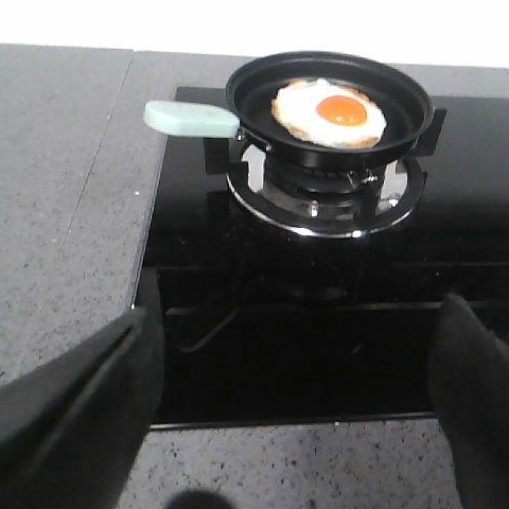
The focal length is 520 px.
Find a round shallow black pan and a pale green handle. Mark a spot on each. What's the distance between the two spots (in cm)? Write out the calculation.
Round shallow black pan: at (329, 107), depth ≈ 42.4 cm
Pale green handle: at (188, 118), depth ≈ 32.2 cm
Offset across the image ≈ 9.6 cm
Depth offset = 42.4 − 32.2 = 10.2 cm
Total distance = √(offset across the image² + depth offset²) = √(9.6² + 10.2²) = 14.0 cm
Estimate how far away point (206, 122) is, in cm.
33.0
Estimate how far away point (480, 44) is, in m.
0.700
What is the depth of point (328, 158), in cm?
36.0
